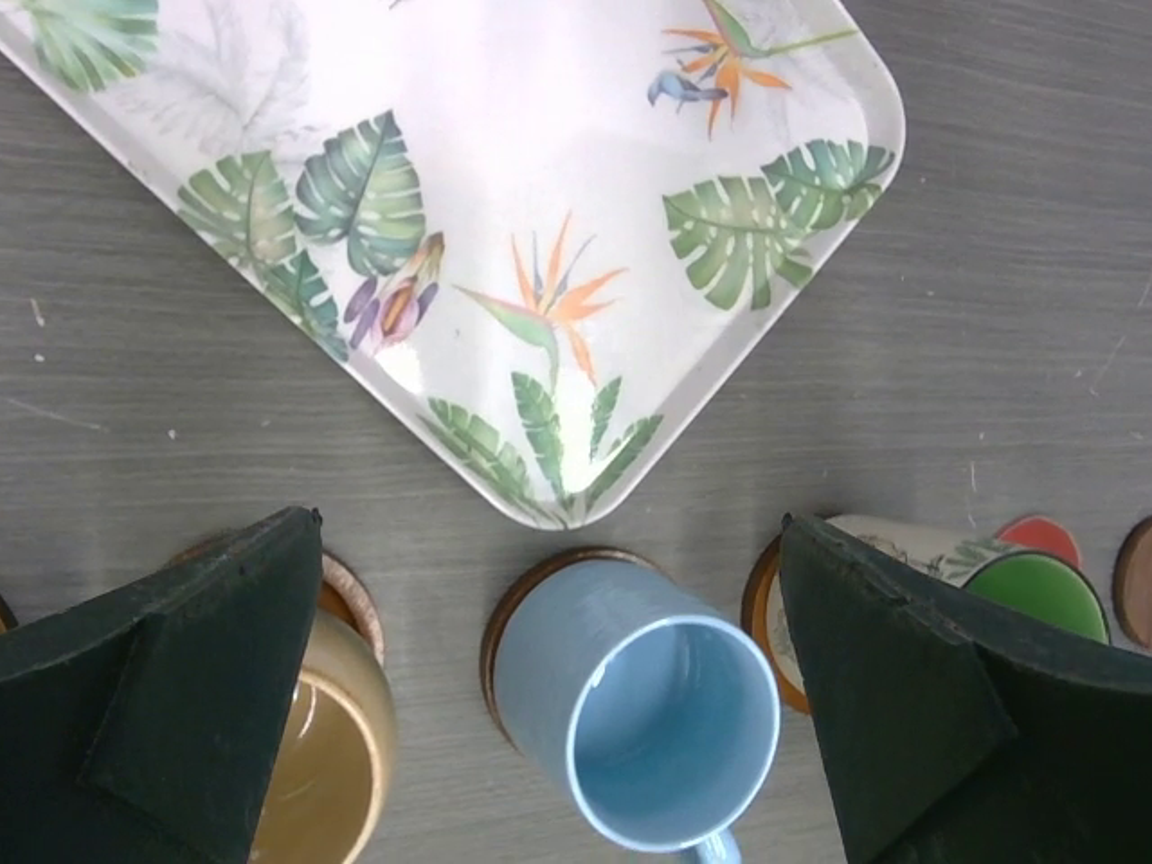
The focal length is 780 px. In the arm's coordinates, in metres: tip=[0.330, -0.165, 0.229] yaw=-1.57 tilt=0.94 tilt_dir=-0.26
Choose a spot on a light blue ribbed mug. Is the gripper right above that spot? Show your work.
Light blue ribbed mug: pixel (627, 679)
Going straight down, the gripper lands at: (391, 487)
Gap right in the picture ≈ 0.112 m
Gap up in the picture ≈ -0.093 m
Picture right, in the arm's axes = (cos(yaw), sin(yaw)) = (cos(-1.57), sin(-1.57)) = (0.001, -1.000)
Picture up, in the arm's axes = (-sin(yaw), cos(yaw)) = (1.000, 0.001)
Move = gap right * picture right + gap up * picture up = 0.112 * (0.001, -1.000) + (-0.093) * (1.000, 0.001) = (-0.093, -0.112) m
New position = tip + move = (0.330, -0.165) + (-0.093, -0.112) = (0.237, -0.277) m
Distance to move = sqrt((-0.093)^2 + (-0.112)^2) = 0.146 m
Lined up (within 0.02 m)? 0.146 >= 0.02, so no
